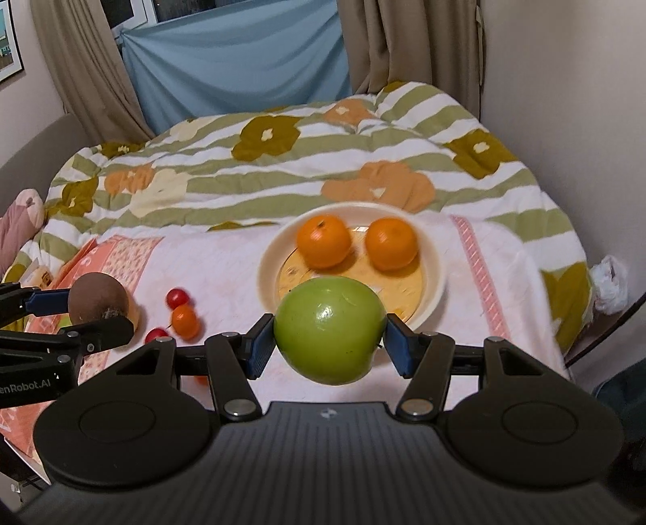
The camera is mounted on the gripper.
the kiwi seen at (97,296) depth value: 0.147 m
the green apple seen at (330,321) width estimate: 0.045 m
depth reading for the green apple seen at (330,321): 0.114 m
